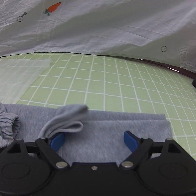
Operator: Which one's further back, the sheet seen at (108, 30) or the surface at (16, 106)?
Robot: The sheet seen at (108, 30).
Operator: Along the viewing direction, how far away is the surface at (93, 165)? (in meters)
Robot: 0.054 meters.
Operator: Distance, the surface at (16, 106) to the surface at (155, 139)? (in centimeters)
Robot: 25.1 centimeters.
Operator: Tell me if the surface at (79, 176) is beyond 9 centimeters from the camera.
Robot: No.
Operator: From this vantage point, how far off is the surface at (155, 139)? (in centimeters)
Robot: 14.9 centimeters.
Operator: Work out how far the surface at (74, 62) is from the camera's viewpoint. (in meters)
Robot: 0.339 meters.
